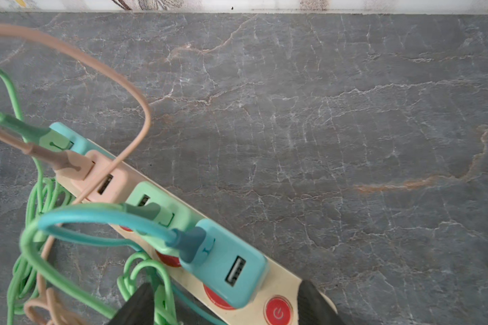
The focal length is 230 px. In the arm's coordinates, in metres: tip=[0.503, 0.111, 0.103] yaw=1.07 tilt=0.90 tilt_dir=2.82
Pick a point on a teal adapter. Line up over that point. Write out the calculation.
Teal adapter: at (229, 262)
Where the gripper would land: (226, 296)
Gap right in the picture: about 0.001 m
Gap up in the picture: about 0.014 m
Picture right, in the arm's axes = (cos(yaw), sin(yaw)) = (cos(1.07), sin(1.07)) = (0.480, 0.877)
Picture up, in the arm's axes = (-sin(yaw), cos(yaw)) = (-0.877, 0.480)
Move = gap right * picture right + gap up * picture up = 0.001 * (0.480, 0.877) + 0.014 * (-0.877, 0.480) = (-0.012, 0.008) m
Goal = tip + move = (0.503, 0.111) + (-0.012, 0.008) = (0.491, 0.119) m
Distance to move = sqrt((-0.012)^2 + 0.008^2) = 0.014 m
Lined up already (within 0.02 m)? 0.014 < 0.02, so yes
